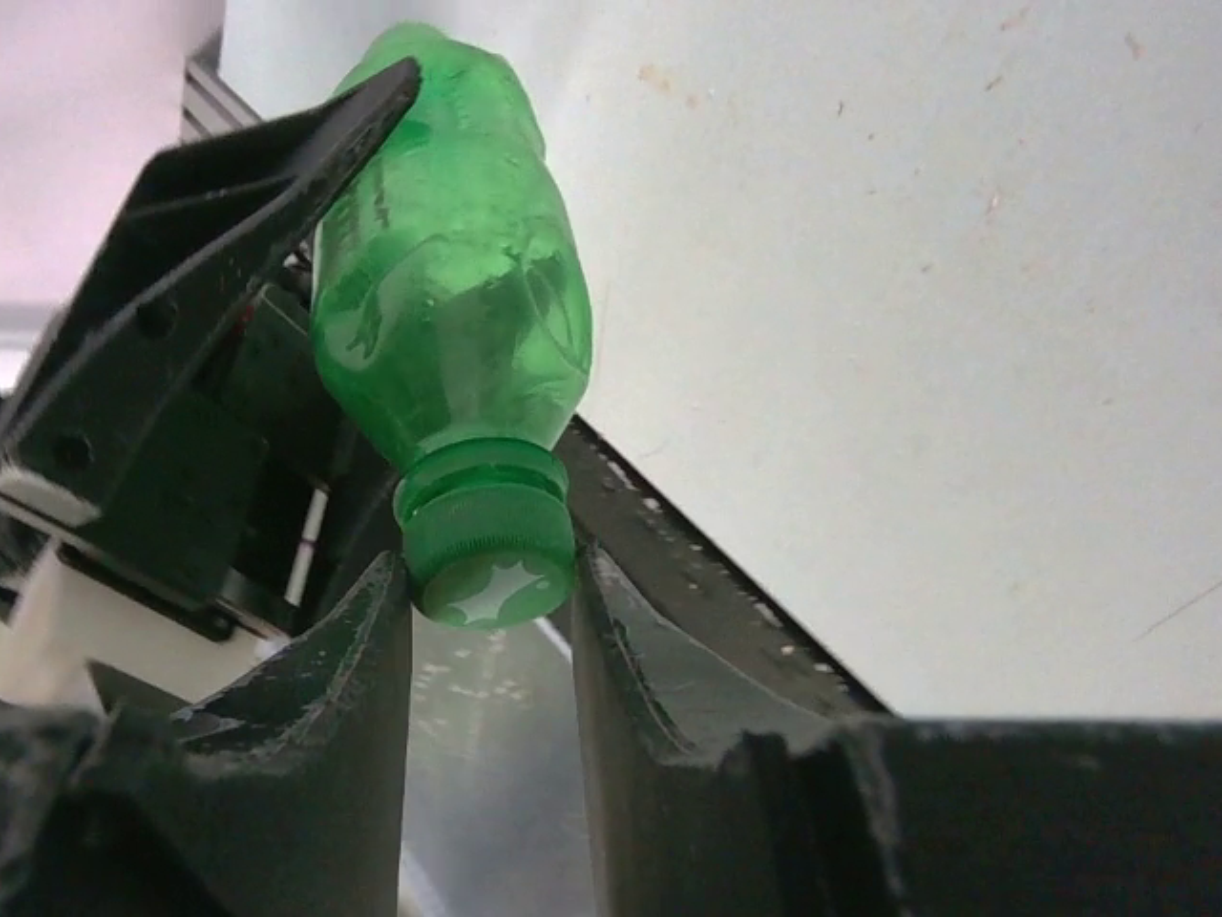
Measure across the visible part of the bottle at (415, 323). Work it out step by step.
True size ~ 6.1 cm
Endpoints: (310, 316), (593, 336)
Size in the image = sqrt((593 - 310)**2 + (336 - 316)**2) = 284 px
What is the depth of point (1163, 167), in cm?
24.5
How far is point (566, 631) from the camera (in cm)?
48.8
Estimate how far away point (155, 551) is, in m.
0.185
